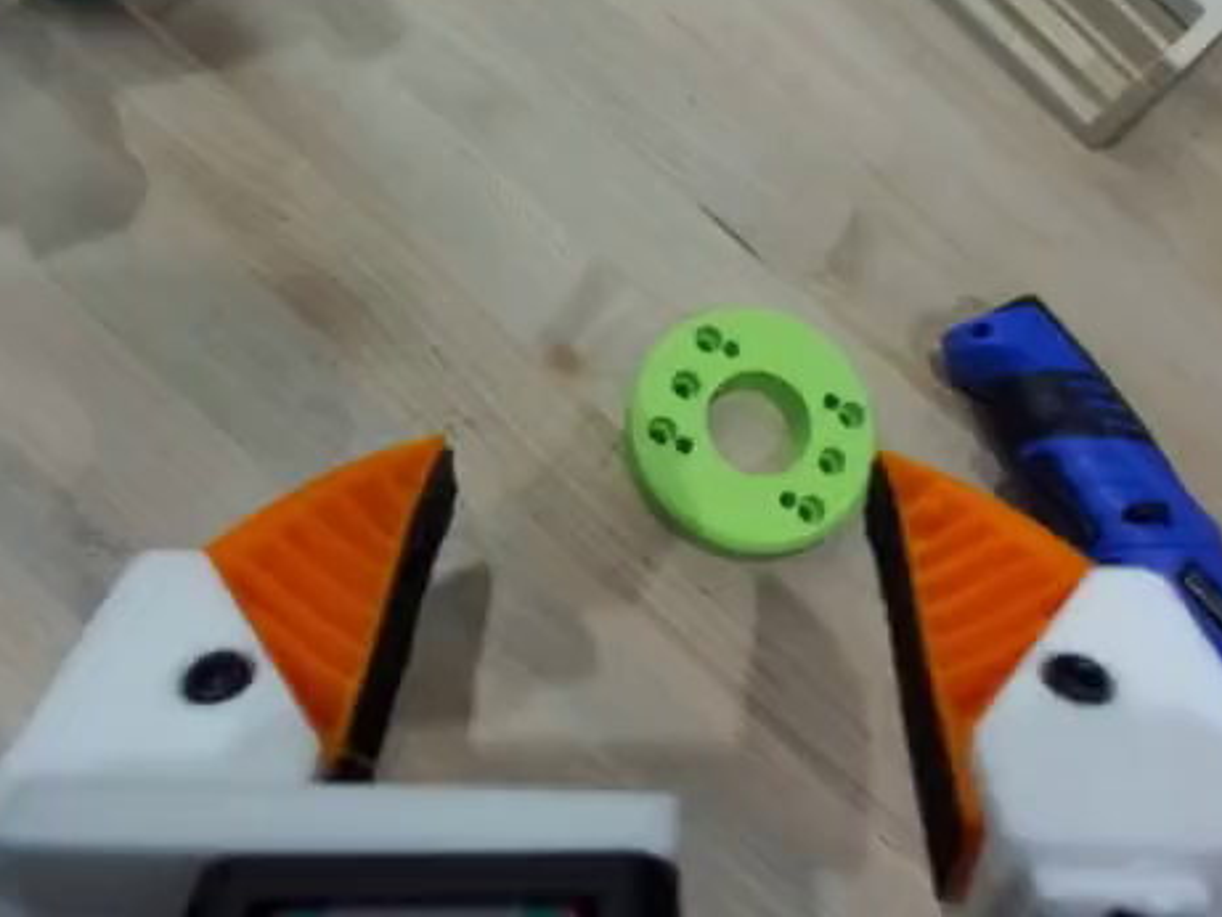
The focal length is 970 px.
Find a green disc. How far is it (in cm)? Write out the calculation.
Position in the image: (756, 515)
Edges: (626, 433), (873, 433)
Size in the image = 873 - 626 = 247 px
Physical size ~ 8.7 cm
Distance from the camera = focal length * physical size / size in the image = 970 * 8.7 / 247 = 34.2 cm
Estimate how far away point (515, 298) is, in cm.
35.2
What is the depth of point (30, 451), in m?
0.31
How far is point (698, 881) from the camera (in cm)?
30.8
